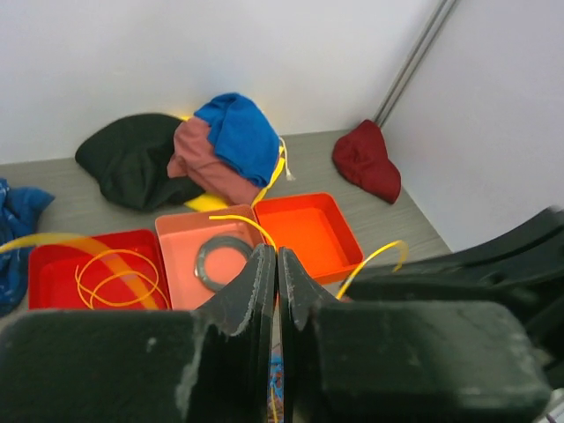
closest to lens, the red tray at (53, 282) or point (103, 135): red tray at (53, 282)
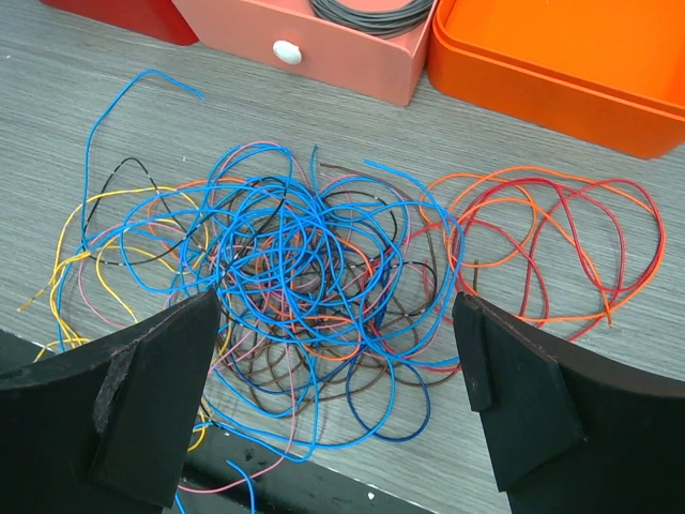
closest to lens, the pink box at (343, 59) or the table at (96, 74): pink box
